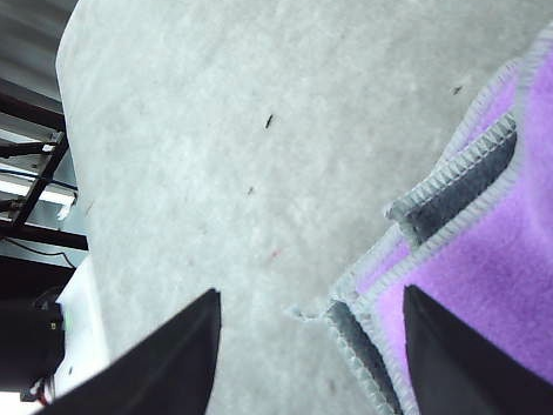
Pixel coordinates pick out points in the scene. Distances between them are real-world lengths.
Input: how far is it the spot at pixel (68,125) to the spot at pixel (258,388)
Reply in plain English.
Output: My estimate is 41 centimetres.
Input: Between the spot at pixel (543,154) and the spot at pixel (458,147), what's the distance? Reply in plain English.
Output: The distance is about 4 centimetres.
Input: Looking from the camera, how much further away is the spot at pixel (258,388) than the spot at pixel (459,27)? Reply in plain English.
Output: The gap is 4 centimetres.
